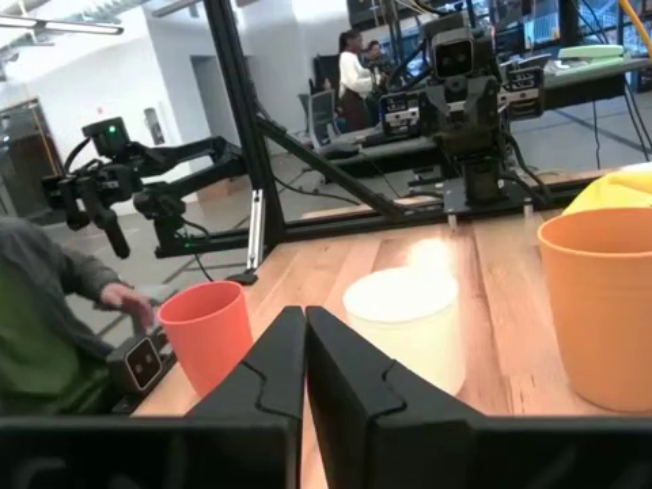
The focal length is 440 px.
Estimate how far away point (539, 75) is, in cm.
49.5
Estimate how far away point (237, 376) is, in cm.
7.0
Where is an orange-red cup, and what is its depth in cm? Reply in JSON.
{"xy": [205, 333], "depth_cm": 36.1}
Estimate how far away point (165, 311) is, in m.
0.39
